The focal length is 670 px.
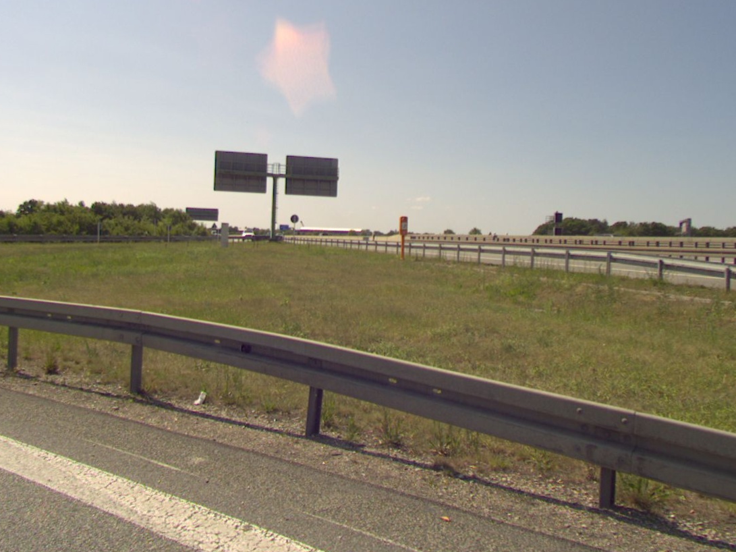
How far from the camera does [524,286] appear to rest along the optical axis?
16883mm

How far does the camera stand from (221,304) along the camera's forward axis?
12.9 meters

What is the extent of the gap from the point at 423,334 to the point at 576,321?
2.86 m

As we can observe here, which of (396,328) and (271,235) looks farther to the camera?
(271,235)

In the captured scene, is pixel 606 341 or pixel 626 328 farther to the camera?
pixel 626 328

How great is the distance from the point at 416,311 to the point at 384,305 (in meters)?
0.92

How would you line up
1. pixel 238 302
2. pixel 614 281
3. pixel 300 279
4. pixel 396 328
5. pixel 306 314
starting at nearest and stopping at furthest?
pixel 396 328, pixel 306 314, pixel 238 302, pixel 614 281, pixel 300 279

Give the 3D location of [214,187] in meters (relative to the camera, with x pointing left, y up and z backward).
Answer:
(16.63, 9.29, -70.92)

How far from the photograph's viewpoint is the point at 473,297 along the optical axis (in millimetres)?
14823

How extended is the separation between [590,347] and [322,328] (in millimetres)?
3660

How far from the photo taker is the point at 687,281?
1783cm

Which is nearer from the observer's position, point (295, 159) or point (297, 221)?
point (297, 221)

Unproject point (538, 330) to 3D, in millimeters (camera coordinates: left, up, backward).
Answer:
(-2324, -729, -9646)

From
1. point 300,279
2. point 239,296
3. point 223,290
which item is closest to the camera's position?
point 239,296

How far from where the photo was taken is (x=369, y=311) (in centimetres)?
1140

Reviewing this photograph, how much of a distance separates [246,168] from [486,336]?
6551 centimetres

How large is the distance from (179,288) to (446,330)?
8050mm

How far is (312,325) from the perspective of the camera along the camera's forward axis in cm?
998

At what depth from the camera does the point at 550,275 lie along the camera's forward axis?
1994 centimetres

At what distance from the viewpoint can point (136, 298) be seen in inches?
564

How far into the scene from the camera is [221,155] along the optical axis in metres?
71.0

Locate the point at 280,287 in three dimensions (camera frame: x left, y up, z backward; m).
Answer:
(2.16, -0.27, -16.41)

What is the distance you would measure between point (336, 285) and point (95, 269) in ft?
31.4
